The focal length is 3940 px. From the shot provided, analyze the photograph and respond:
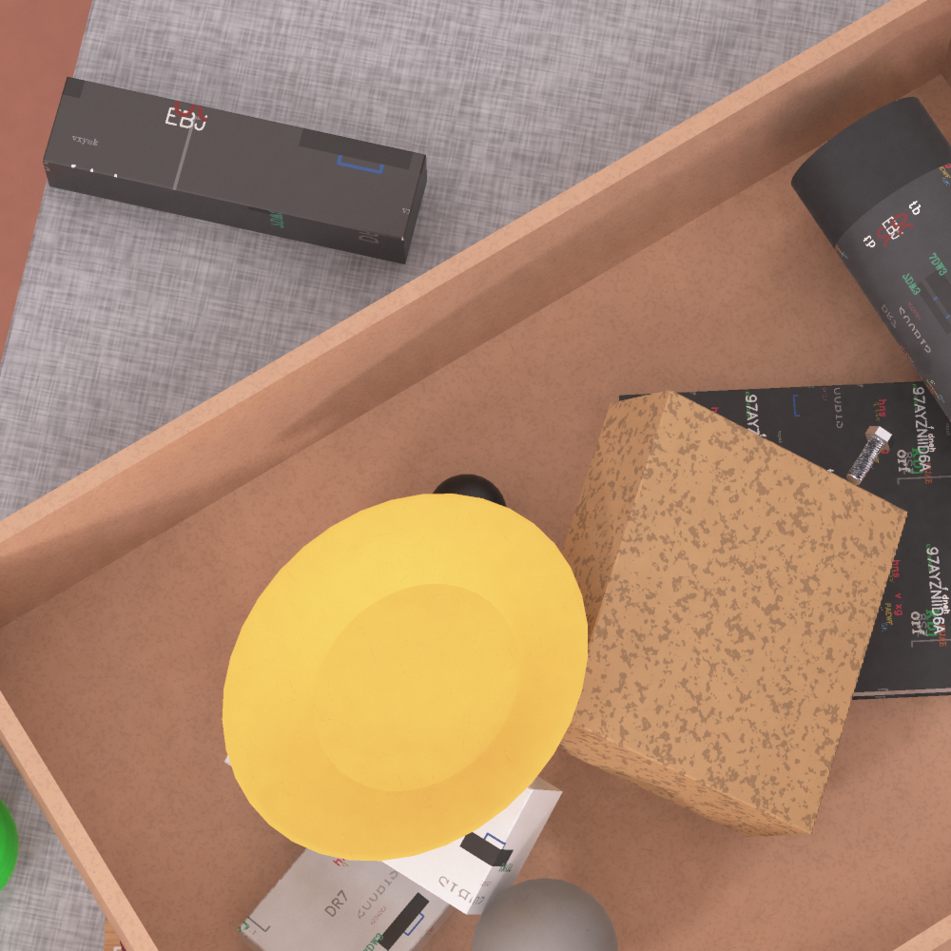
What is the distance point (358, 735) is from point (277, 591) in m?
0.085

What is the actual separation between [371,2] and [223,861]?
1.519 feet

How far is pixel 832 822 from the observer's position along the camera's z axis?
192.0 centimetres

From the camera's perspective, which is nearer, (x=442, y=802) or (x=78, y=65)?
(x=442, y=802)

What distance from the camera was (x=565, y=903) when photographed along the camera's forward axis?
1815 mm

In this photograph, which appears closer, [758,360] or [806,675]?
[806,675]

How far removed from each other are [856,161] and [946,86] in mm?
141

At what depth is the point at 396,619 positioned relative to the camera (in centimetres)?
185.4

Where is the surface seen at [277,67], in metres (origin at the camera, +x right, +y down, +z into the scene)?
(-0.103, -0.212, 2.048)

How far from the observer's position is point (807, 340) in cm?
199.7

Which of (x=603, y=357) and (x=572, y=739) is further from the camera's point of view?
(x=603, y=357)

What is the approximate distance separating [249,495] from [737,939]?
328 mm

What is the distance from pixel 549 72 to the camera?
80.57 inches

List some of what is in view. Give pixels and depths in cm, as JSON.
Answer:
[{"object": "plate", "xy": [405, 677], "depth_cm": 183.7}]

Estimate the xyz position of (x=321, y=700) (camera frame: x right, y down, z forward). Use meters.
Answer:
(-0.072, 0.106, 1.850)

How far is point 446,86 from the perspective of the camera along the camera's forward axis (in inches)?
80.49

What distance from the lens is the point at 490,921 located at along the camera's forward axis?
1821mm

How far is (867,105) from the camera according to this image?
6.620 ft
